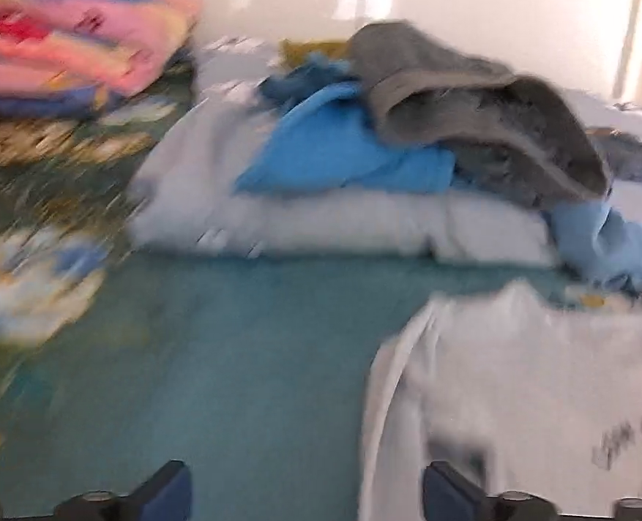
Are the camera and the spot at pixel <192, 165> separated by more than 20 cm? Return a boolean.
True
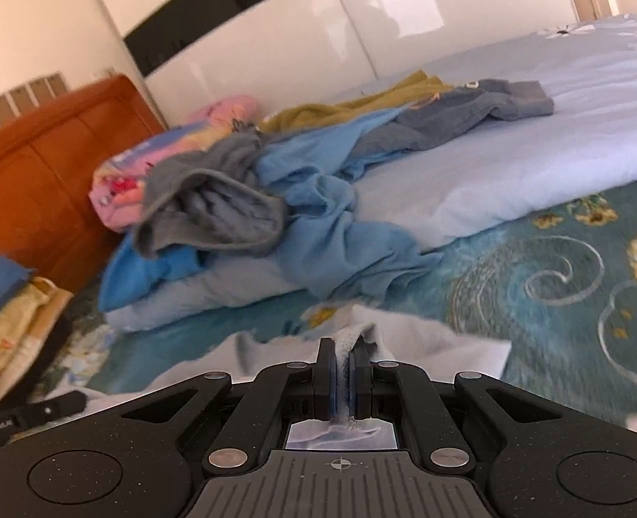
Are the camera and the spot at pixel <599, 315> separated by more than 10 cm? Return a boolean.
True
